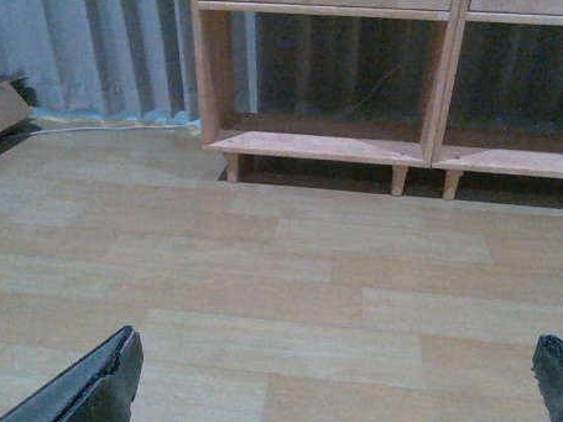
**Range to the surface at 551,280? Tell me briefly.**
About 973 millimeters from the camera.

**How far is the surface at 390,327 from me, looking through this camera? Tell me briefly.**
Estimated at 861 millimeters.

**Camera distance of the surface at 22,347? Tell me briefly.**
Maybe 816 millimeters.

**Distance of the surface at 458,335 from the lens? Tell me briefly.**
Roughly 843 millimeters from the viewpoint.

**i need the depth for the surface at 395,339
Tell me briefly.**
Its depth is about 835 millimeters.

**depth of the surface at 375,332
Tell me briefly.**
852 millimeters, roughly.

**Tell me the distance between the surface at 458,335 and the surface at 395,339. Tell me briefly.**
Just about 114 millimeters.

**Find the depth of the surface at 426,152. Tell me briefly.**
Approximately 1259 millimeters.

